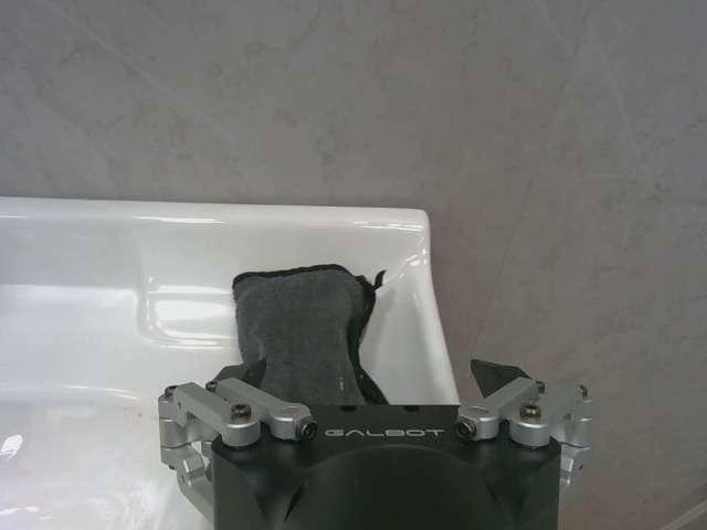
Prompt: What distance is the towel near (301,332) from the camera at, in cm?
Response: 26.2

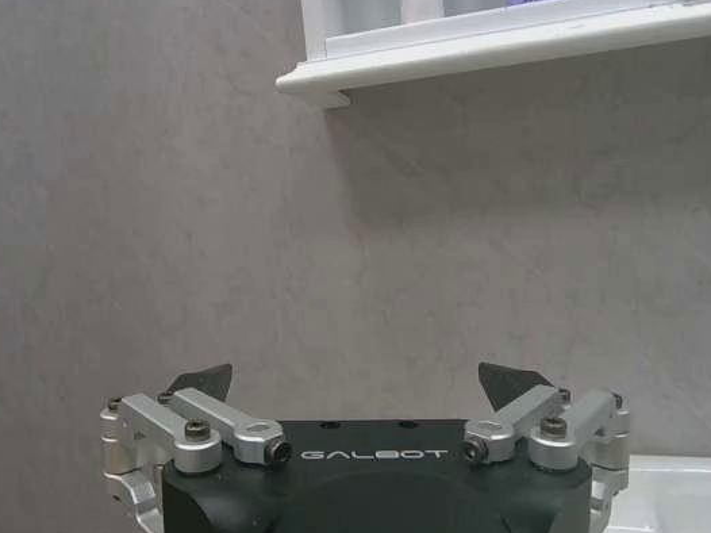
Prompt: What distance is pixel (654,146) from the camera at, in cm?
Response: 47.9

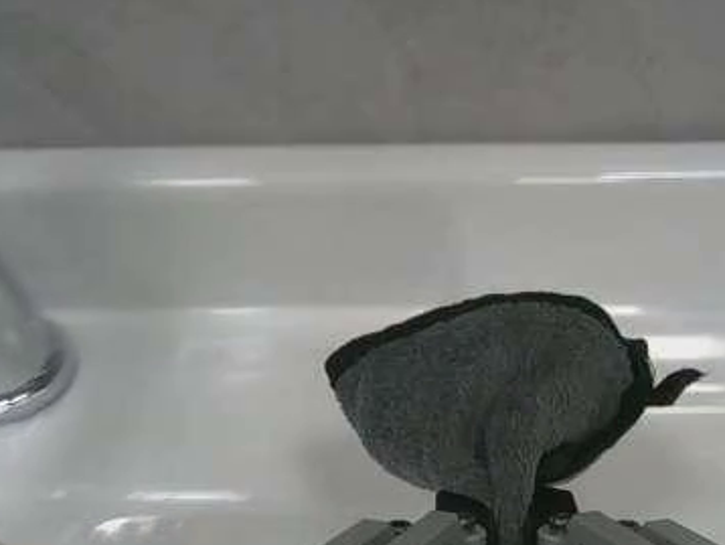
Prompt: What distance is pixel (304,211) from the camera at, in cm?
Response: 32.0

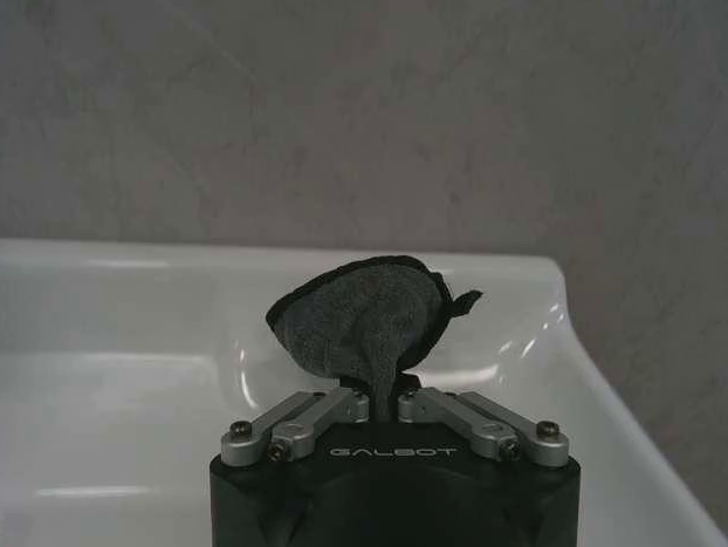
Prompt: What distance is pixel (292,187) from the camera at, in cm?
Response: 27.1

